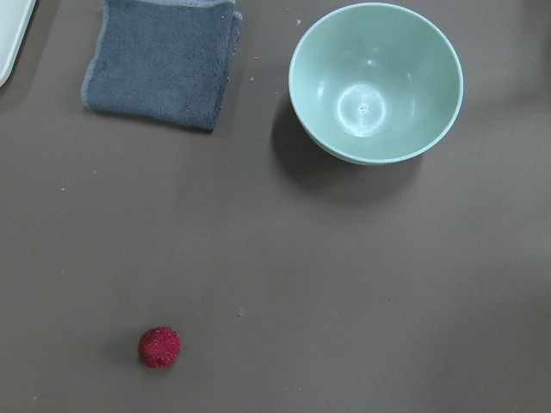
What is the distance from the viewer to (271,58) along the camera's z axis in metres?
0.373

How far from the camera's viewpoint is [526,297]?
1.092ft

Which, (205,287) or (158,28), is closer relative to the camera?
(205,287)

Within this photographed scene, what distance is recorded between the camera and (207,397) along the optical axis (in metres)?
0.324

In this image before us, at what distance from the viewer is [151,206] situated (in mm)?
351

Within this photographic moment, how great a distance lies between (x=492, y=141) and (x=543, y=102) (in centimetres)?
6.2

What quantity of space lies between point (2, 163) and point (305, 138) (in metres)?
0.277

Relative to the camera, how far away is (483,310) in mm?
332

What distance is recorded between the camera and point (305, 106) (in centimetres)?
33.2

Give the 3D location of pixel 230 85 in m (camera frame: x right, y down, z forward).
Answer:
(-0.042, -0.111, 0.370)

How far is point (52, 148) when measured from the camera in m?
0.362

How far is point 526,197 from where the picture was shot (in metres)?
0.347

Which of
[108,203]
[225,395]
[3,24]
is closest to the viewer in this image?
[225,395]

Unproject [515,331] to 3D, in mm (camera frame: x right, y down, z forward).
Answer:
(199, 105, 328)

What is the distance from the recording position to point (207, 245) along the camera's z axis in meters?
0.345

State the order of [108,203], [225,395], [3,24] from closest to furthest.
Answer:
[225,395] < [108,203] < [3,24]

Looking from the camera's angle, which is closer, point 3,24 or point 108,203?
point 108,203

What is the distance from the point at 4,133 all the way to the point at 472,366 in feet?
1.502

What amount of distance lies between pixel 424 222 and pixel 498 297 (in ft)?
0.284

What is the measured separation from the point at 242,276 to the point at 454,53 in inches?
9.73

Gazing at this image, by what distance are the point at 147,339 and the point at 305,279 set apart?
0.440ft

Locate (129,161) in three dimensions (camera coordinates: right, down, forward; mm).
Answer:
(-132, -40, 359)
